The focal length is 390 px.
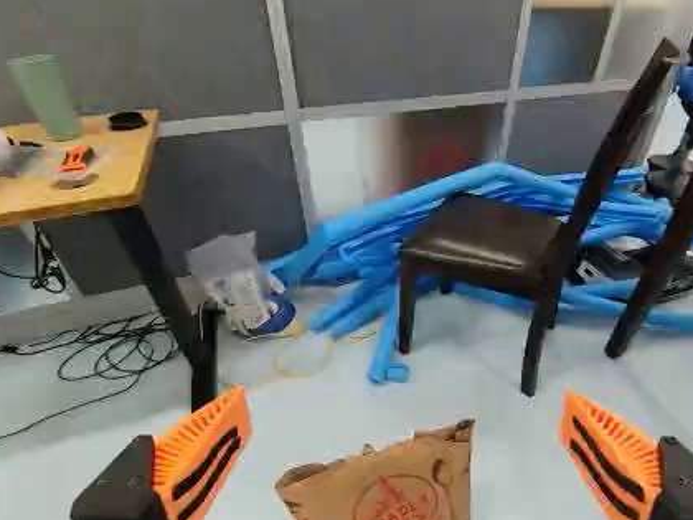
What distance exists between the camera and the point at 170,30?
119.9cm

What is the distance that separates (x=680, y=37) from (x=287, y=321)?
6.722 ft

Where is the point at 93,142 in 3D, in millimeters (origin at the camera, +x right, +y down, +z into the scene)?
(-570, -258, 1034)

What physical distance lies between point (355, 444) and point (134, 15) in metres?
1.254

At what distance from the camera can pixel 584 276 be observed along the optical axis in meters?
1.484

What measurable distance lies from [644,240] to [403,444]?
4.433ft

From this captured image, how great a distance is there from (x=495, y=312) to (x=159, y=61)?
132.3 cm

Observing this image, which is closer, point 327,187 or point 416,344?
point 416,344

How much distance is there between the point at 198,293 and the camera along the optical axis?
64.69 inches

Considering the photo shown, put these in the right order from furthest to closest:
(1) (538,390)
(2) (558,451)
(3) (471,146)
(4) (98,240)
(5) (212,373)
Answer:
(3) (471,146) > (4) (98,240) > (5) (212,373) > (1) (538,390) > (2) (558,451)

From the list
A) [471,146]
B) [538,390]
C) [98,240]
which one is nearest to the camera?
[538,390]

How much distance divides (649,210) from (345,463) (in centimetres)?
152.1

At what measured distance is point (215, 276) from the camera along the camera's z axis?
139.1 cm

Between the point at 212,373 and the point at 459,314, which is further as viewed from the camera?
the point at 459,314

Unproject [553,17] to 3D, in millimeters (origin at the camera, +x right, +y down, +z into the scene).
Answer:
(765, -891, 1488)

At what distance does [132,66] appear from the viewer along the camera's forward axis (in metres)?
1.219

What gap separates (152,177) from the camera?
139.1 centimetres

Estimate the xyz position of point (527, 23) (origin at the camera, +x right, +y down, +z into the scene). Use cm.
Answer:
(65.8, -85.2, 147.8)

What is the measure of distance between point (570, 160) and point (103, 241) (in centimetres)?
195.6

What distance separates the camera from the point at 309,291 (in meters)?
1.671

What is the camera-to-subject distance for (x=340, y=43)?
138.1cm

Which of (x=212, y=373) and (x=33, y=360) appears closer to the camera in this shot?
(x=212, y=373)

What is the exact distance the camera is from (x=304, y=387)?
126.4 cm
